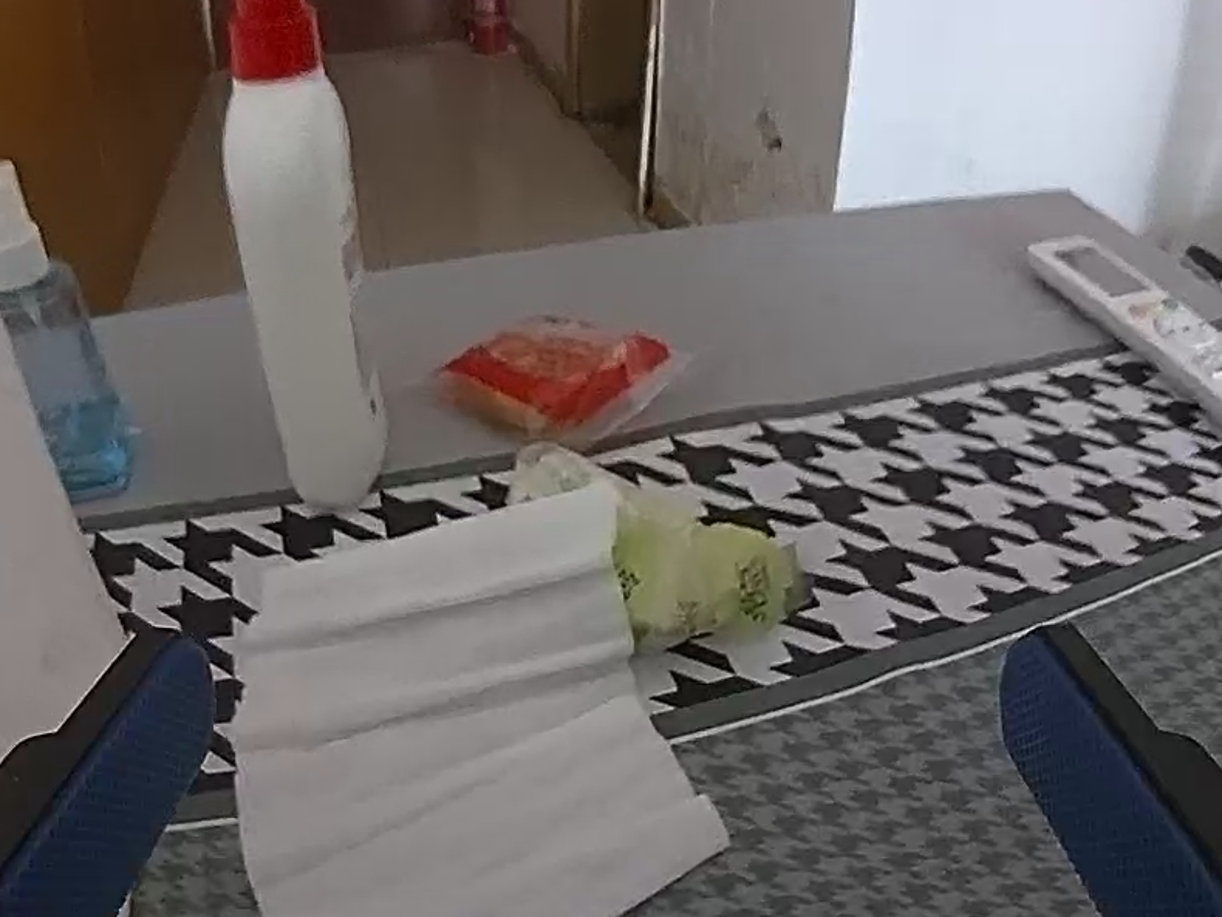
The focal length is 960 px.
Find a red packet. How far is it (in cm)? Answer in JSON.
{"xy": [552, 371], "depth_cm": 35.7}
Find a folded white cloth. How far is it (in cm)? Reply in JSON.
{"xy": [444, 766], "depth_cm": 23.5}
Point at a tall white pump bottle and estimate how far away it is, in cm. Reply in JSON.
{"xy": [297, 240], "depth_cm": 27.2}
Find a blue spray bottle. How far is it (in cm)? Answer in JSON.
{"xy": [50, 348], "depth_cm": 29.5}
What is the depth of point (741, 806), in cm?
22.8
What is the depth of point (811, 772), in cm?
23.7
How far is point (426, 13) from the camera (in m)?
3.597
